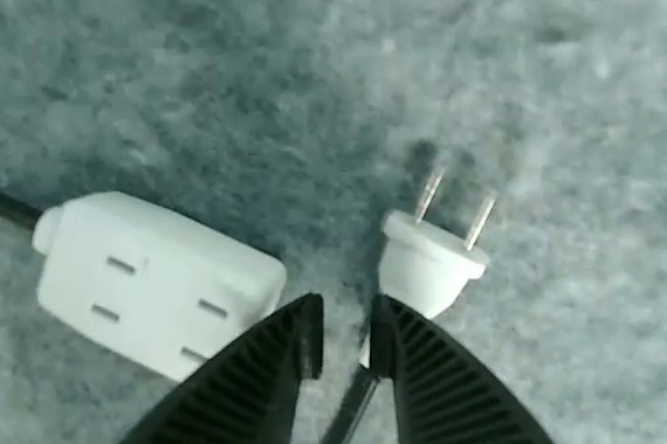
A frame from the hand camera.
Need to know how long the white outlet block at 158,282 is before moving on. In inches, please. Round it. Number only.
2
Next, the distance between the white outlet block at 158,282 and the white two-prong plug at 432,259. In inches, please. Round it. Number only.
2
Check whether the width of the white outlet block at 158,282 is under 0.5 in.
no
